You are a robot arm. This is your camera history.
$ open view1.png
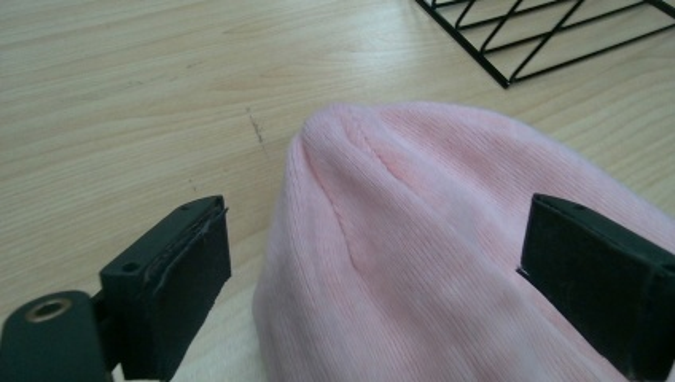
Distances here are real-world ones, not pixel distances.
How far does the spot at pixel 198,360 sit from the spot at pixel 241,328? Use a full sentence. The distance of the spot at pixel 241,328 from the spot at pixel 198,360 is about 20 millimetres.
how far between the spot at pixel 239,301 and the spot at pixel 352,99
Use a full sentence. Between the spot at pixel 239,301 and the spot at pixel 352,99, the distance is 139 millimetres.
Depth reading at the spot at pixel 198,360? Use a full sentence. The z-distance from the camera to the spot at pixel 198,360 is 141 millimetres.
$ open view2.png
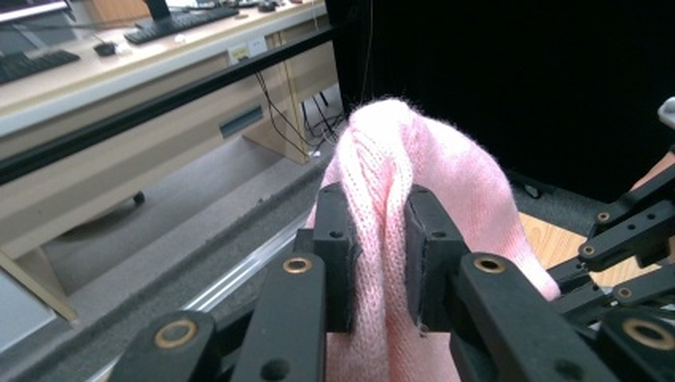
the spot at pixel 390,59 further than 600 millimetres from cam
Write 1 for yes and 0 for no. 1
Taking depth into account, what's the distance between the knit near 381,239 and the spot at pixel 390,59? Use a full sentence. The real-world distance between the knit near 381,239 and the spot at pixel 390,59 is approximately 1434 millimetres.
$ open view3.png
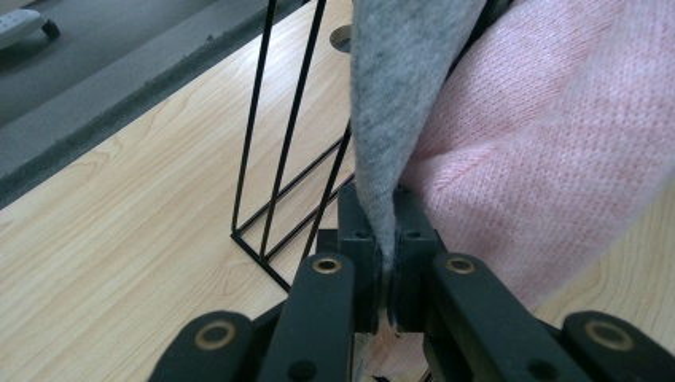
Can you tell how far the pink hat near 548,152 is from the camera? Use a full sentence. The pink hat near 548,152 is at a depth of 78 millimetres.
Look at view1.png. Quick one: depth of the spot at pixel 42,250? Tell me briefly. The spot at pixel 42,250 sits 163 millimetres from the camera.
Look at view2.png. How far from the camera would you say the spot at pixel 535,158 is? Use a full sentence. Seen from the camera, the spot at pixel 535,158 lies at a depth of 1320 millimetres.
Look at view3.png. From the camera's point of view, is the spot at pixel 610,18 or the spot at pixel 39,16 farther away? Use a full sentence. Comparing the spot at pixel 610,18 and the spot at pixel 39,16, the more distant object is the spot at pixel 39,16.
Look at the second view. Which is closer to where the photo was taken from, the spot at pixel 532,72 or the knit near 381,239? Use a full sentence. Of the knit near 381,239 and the spot at pixel 532,72, the one nearer the lens is the knit near 381,239.
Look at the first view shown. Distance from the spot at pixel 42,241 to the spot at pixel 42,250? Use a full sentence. The distance from the spot at pixel 42,250 to the spot at pixel 42,241 is 5 millimetres.
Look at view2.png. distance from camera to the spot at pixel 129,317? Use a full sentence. The spot at pixel 129,317 is at a depth of 1191 millimetres.
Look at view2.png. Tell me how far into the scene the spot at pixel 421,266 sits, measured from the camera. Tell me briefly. The spot at pixel 421,266 sits 80 millimetres from the camera.
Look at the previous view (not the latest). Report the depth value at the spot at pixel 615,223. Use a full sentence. The photo places the spot at pixel 615,223 at a depth of 194 millimetres.
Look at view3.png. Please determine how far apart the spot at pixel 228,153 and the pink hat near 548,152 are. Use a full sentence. The spot at pixel 228,153 and the pink hat near 548,152 sit about 255 millimetres from each other.
